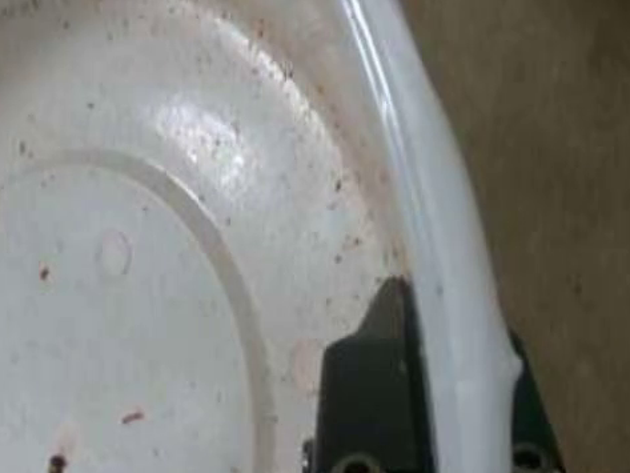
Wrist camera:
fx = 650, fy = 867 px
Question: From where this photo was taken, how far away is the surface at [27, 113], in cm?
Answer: about 21.9cm

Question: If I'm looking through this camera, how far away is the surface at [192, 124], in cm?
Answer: about 20.4cm

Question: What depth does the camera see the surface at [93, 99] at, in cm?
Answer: about 21.4cm

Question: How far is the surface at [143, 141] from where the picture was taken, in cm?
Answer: about 20.9cm

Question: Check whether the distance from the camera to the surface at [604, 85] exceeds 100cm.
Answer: no

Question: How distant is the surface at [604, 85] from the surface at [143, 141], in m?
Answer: about 0.559m

